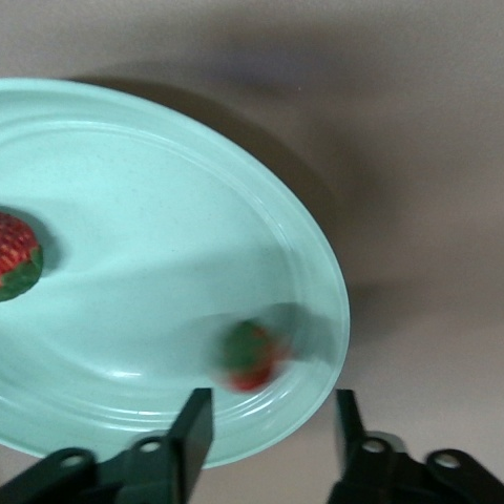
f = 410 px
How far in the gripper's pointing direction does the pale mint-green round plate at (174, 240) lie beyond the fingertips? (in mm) 10 mm along the approach axis.
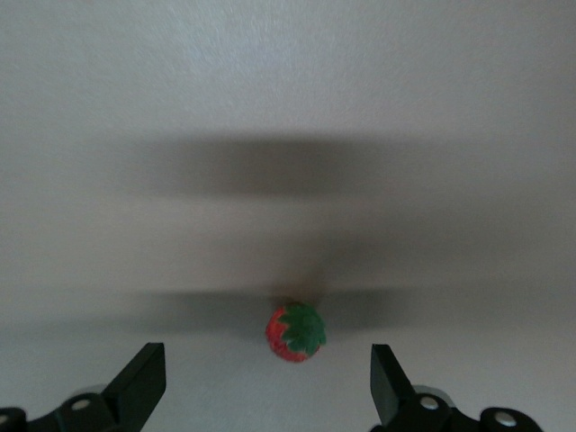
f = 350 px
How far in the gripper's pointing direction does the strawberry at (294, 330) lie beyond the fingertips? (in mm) 18 mm along the approach axis.
